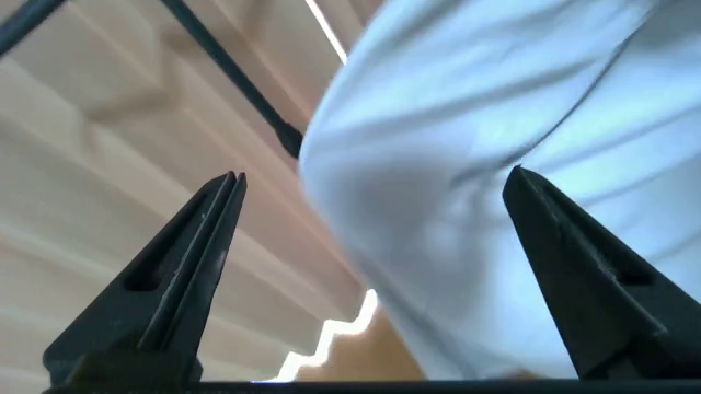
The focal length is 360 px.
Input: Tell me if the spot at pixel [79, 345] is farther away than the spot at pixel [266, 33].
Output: No.
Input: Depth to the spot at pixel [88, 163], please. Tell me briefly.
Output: It's roughly 23.3 inches from the lens.
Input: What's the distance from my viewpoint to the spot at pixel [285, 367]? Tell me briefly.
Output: The spot at pixel [285, 367] sits about 47.6 inches away.
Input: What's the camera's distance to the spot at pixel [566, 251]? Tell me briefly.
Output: 4.5 inches, roughly.
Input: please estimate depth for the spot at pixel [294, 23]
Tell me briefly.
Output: Somewhere near 22.5 inches.
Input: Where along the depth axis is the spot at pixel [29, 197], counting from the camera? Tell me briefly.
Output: 22.8 inches or so.
